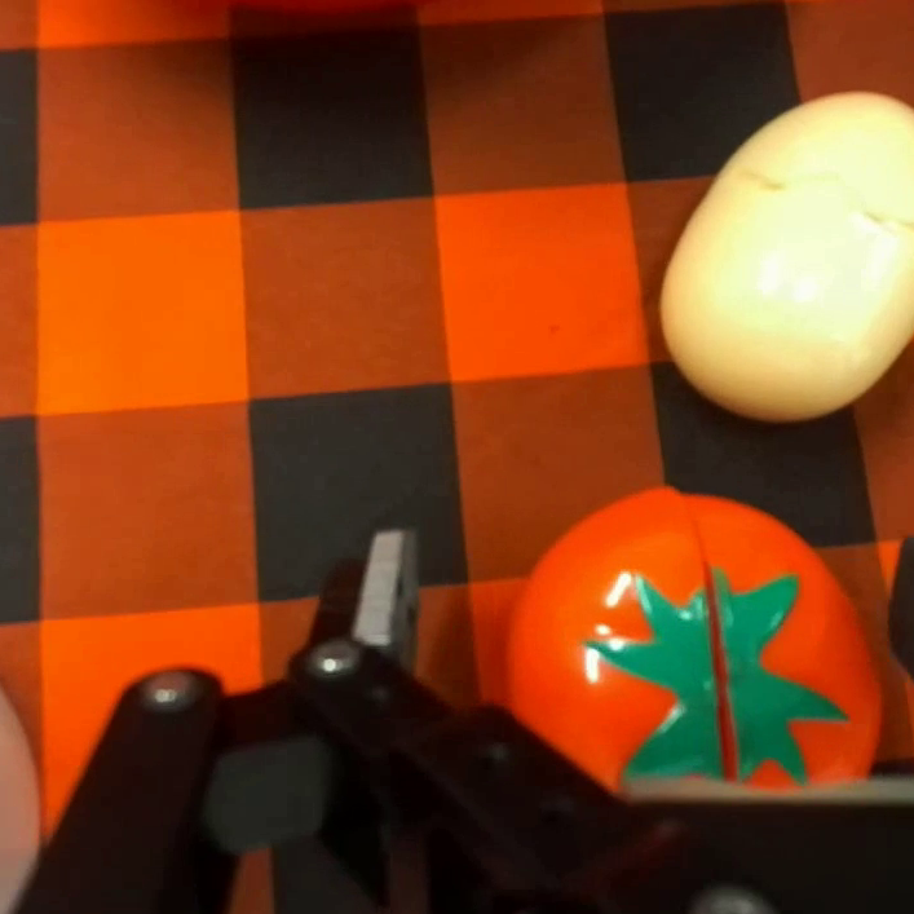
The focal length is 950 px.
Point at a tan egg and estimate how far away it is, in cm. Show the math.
Position in the image: (809, 263)
Endpoints: (722, 405), (907, 105)
Size in the image = √((907 - 722)² + (405 - 105)²) = 352 px
Physical size ≈ 6.0 cm
Depth = focal length · physical size / size in the image = 950 · 6.0 / 352 = 16.2 cm
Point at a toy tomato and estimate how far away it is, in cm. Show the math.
Position in the image: (688, 650)
Endpoints: (511, 639), (862, 636)
Size in the image = √((862 - 511)² + (639 - 636)²) = 351 px
Physical size ≈ 5.3 cm
Depth = focal length · physical size / size in the image = 950 · 5.3 / 351 = 14.3 cm
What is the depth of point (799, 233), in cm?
15.5
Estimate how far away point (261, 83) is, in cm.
20.1
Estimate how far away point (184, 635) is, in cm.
17.9
